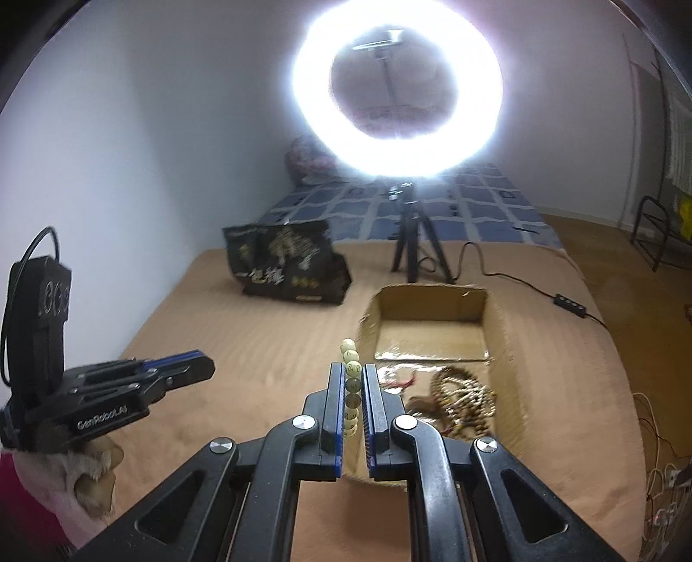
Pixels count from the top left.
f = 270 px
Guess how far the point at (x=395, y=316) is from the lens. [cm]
39.9
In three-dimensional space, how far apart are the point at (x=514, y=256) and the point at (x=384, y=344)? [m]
0.367
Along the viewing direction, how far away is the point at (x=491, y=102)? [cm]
20.7
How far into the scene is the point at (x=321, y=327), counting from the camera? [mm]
427
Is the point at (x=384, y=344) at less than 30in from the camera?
Yes
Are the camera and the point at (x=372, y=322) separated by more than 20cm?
Yes
